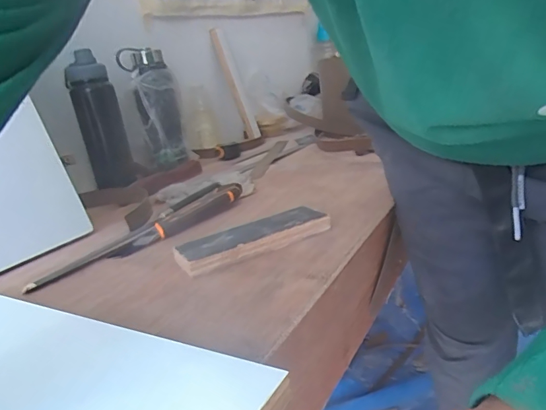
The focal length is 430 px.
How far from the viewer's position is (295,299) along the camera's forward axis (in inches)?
14.67

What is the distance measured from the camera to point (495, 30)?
20.5 cm

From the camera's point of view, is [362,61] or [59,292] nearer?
[362,61]

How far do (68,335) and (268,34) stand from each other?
124.9cm

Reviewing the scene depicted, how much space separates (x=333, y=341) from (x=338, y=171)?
354 mm

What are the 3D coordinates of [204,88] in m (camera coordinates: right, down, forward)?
(-0.172, -0.290, 1.123)

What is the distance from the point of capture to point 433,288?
60.1cm

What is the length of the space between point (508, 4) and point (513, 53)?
0.078 feet

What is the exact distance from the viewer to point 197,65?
44.18 inches

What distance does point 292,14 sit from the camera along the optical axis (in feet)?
5.05

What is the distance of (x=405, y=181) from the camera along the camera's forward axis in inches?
21.38

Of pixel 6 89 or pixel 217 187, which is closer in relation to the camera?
pixel 6 89

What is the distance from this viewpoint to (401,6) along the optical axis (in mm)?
222

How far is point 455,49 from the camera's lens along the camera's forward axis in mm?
217

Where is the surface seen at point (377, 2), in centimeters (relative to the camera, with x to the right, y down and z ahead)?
(5.4, -10.2, 23.1)

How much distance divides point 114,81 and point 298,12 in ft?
2.98

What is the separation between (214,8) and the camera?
1196mm

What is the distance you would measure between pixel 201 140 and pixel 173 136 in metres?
0.20

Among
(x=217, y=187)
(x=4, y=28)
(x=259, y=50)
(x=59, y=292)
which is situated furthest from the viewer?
(x=259, y=50)

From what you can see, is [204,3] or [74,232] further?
[204,3]

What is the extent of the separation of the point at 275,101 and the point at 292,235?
920 mm

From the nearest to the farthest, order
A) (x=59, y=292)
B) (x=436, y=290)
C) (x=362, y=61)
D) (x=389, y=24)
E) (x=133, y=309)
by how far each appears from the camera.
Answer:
(x=389, y=24)
(x=362, y=61)
(x=133, y=309)
(x=59, y=292)
(x=436, y=290)

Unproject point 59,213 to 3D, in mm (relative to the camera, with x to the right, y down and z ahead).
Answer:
(-286, 13, 579)
